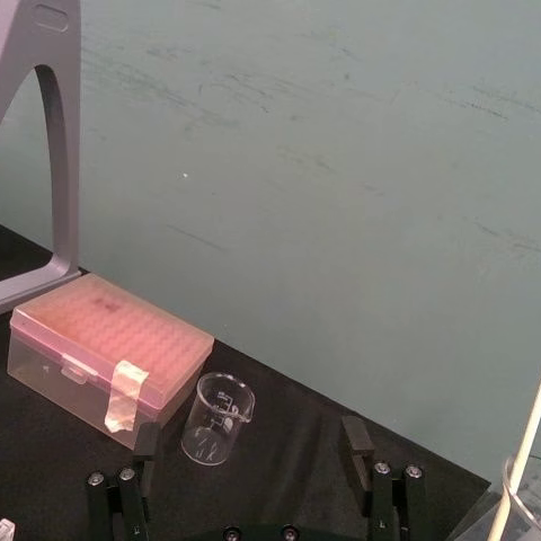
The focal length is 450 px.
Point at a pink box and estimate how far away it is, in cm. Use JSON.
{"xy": [71, 335], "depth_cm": 28.5}
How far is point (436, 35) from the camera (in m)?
0.524
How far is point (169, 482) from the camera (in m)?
0.272
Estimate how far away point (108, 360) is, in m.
0.275
